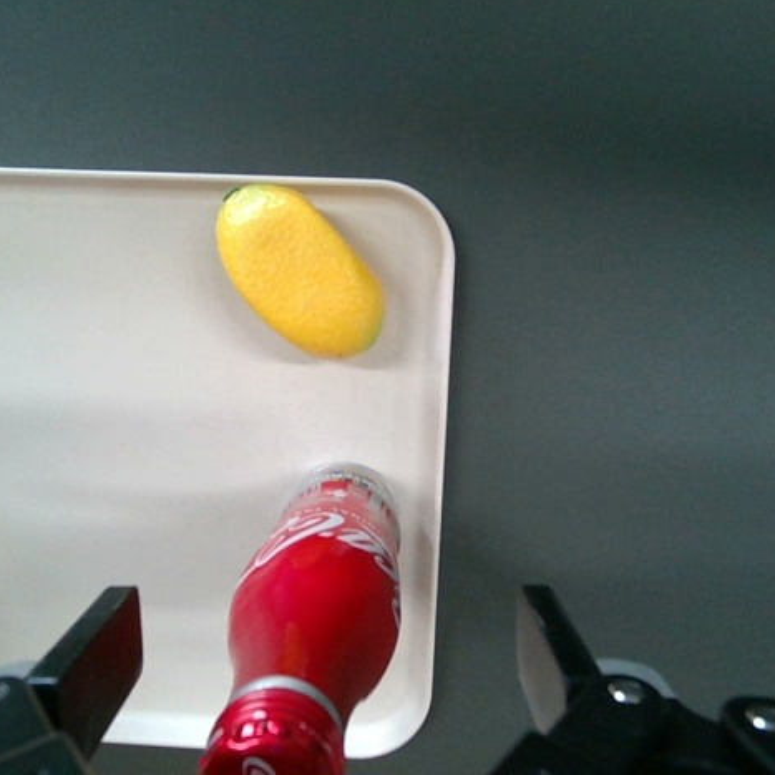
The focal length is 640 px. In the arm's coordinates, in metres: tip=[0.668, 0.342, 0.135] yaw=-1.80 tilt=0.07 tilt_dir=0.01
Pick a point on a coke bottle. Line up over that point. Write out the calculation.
Coke bottle: pixel (317, 619)
Going straight down, the gripper lands at: (331, 558)
Error right in the image ≈ -0.002 m
Error up in the image ≈ -0.009 m
Image right, in the arm's axes = (cos(yaw), sin(yaw)) = (cos(-1.80), sin(-1.80)) = (-0.227, -0.974)
Image up, in the arm's axes = (-sin(yaw), cos(yaw)) = (0.974, -0.227)
Move = error right · image right + error up · image up = -0.002 · (-0.227, -0.974) + (-0.009) · (0.974, -0.227) = (-0.008, 0.004) m
Goal = tip + move = (0.668, 0.342) + (-0.008, 0.004) = (0.660, 0.346) m
Distance to move = √((-0.008)² + 0.004²) = 0.009 m
Lined up before moving (within 0.02 m)? 0.009 < 0.02, so yes
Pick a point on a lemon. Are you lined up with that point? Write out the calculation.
Lemon: pixel (301, 291)
Going straight down, the gripper lands at: (331, 558)
Error right in the image ≈ -0.015 m
Error up in the image ≈ 0.082 m
Image right, in the arm's axes = (cos(yaw), sin(yaw)) = (cos(-1.80), sin(-1.80)) = (-0.227, -0.974)
Image up, in the arm's axes = (-sin(yaw), cos(yaw)) = (0.974, -0.227)
Move = error right · image right + error up · image up = -0.015 · (-0.227, -0.974) + 0.082 · (0.974, -0.227) = (0.083, -0.004) m
Goal = tip + move = (0.668, 0.342) + (0.083, -0.004) = (0.751, 0.338) m
Distance to move = √(0.083² + (-0.004)²) = 0.083 m
Lined up (within 0.02 m)? 0.083 ≥ 0.02, so no
